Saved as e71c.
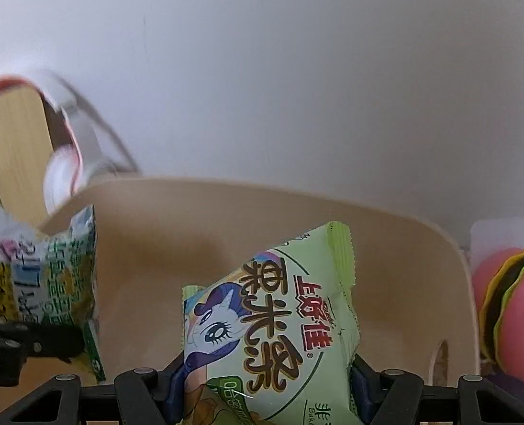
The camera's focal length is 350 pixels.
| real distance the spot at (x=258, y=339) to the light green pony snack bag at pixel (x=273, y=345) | 0.5 cm |
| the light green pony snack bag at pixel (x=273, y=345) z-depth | 9.6 cm |
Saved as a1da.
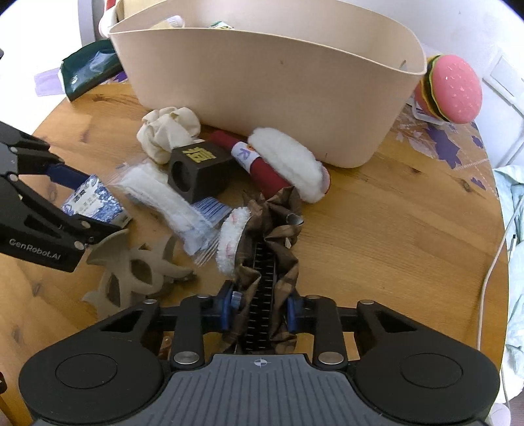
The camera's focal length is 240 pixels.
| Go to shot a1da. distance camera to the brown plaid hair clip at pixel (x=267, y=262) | 12.7 cm |
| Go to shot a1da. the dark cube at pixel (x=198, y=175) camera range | 16.4 cm |
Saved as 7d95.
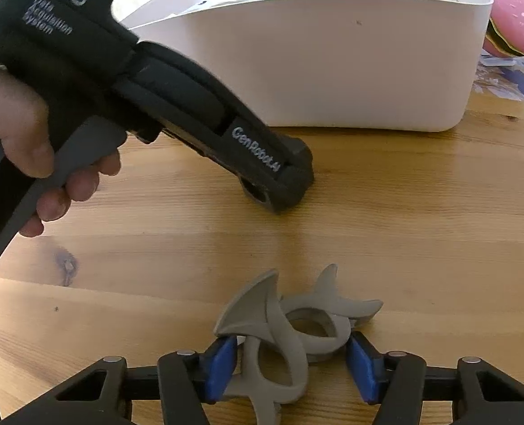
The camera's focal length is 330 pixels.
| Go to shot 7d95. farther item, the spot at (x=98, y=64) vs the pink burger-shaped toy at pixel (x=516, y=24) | The pink burger-shaped toy at pixel (x=516, y=24) |
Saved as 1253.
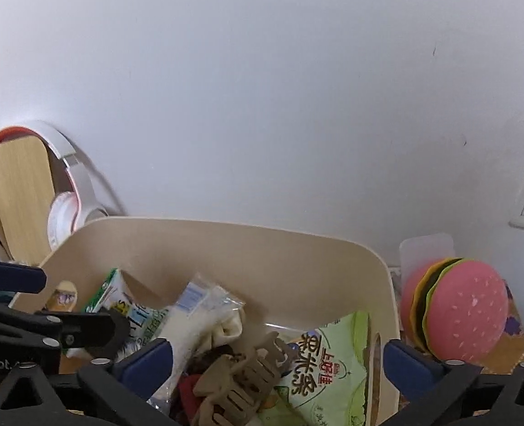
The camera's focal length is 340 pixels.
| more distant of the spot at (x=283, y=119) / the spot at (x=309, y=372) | The spot at (x=283, y=119) |
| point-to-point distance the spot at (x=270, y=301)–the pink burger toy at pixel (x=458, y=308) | 17.8 cm |
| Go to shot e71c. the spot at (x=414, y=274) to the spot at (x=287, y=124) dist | 16.4 cm |
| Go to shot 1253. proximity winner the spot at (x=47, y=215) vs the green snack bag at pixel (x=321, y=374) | The green snack bag at pixel (x=321, y=374) |
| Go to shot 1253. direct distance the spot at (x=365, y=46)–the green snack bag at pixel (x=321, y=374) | 27.2 cm |
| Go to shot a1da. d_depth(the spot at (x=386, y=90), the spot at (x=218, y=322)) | 2.5 cm |
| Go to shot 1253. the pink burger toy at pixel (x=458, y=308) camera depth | 22.6 cm |
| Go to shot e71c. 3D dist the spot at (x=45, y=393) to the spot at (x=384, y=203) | 32.2 cm |
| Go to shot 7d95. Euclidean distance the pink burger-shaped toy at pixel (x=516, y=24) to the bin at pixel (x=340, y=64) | 22.8 cm |
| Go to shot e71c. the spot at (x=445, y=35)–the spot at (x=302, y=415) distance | 27.2 cm |
